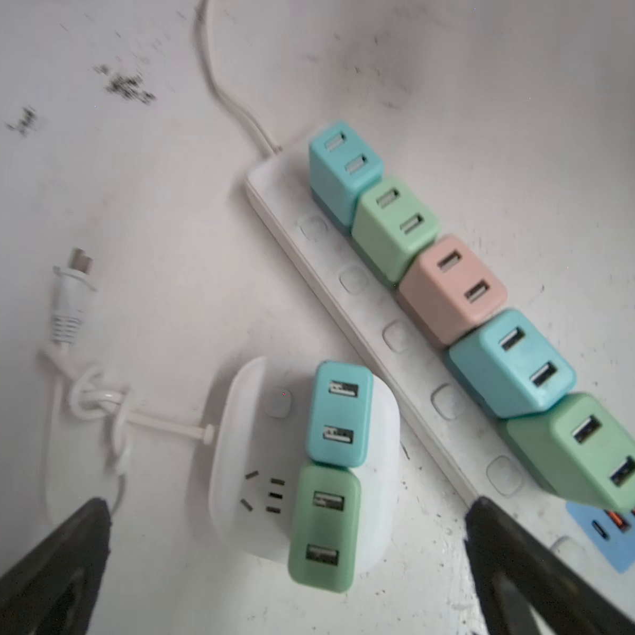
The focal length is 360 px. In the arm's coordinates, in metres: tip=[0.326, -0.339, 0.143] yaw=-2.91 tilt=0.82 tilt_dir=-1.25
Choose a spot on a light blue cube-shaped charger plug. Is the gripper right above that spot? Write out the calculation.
Light blue cube-shaped charger plug: at (341, 414)
Spot straight below the gripper: (296, 492)
Error right in the picture: about 0.020 m
Error up in the picture: about 0.028 m
Picture right, in the arm's axes = (cos(yaw), sin(yaw)) = (cos(-2.91), sin(-2.91)) = (-0.973, -0.230)
Picture up, in the arm's axes = (-sin(yaw), cos(yaw)) = (0.230, -0.973)
Move = error right * picture right + error up * picture up = 0.020 * (-0.973, -0.230) + 0.028 * (0.230, -0.973) = (-0.013, -0.032) m
Target = tip + move = (0.326, -0.339) + (-0.013, -0.032) = (0.313, -0.371) m
Distance to move = sqrt((-0.013)^2 + (-0.032)^2) = 0.035 m
Lined up (within 0.02 m)? 0.035 >= 0.02, so no
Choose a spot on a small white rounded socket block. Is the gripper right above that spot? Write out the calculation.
Small white rounded socket block: at (243, 440)
Spot straight below the gripper: (296, 492)
Error right in the picture: about -0.031 m
Error up in the picture: about 0.020 m
Picture right, in the arm's axes = (cos(yaw), sin(yaw)) = (cos(-2.91), sin(-2.91)) = (-0.973, -0.230)
Picture up, in the arm's axes = (-sin(yaw), cos(yaw)) = (0.230, -0.973)
Move = error right * picture right + error up * picture up = -0.031 * (-0.973, -0.230) + 0.020 * (0.230, -0.973) = (0.035, -0.012) m
Target = tip + move = (0.326, -0.339) + (0.035, -0.012) = (0.361, -0.351) m
Distance to move = sqrt(0.035^2 + (-0.012)^2) = 0.037 m
Lined up (within 0.02 m)? 0.037 >= 0.02, so no
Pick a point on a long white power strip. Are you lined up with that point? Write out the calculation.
Long white power strip: at (364, 308)
Spot straight below the gripper: (296, 492)
Error right in the picture: about 0.040 m
Error up in the picture: about 0.089 m
Picture right, in the arm's axes = (cos(yaw), sin(yaw)) = (cos(-2.91), sin(-2.91)) = (-0.973, -0.230)
Picture up, in the arm's axes = (-sin(yaw), cos(yaw)) = (0.230, -0.973)
Move = error right * picture right + error up * picture up = 0.040 * (-0.973, -0.230) + 0.089 * (0.230, -0.973) = (-0.018, -0.096) m
Target = tip + move = (0.326, -0.339) + (-0.018, -0.096) = (0.308, -0.435) m
Distance to move = sqrt((-0.018)^2 + (-0.096)^2) = 0.098 m
Lined up (within 0.02 m)? 0.098 >= 0.02, so no
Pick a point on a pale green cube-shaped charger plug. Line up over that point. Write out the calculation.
Pale green cube-shaped charger plug: at (322, 527)
Spot straight below the gripper: (296, 492)
Error right in the picture: about 0.011 m
Error up in the picture: about -0.012 m
Picture right, in the arm's axes = (cos(yaw), sin(yaw)) = (cos(-2.91), sin(-2.91)) = (-0.973, -0.230)
Picture up, in the arm's axes = (-sin(yaw), cos(yaw)) = (0.230, -0.973)
Move = error right * picture right + error up * picture up = 0.011 * (-0.973, -0.230) + (-0.012) * (0.230, -0.973) = (-0.013, 0.009) m
Target = tip + move = (0.326, -0.339) + (-0.013, 0.009) = (0.313, -0.330) m
Distance to move = sqrt((-0.013)^2 + 0.009^2) = 0.016 m
Lined up before the move (within 0.02 m)? 0.016 < 0.02, so yes
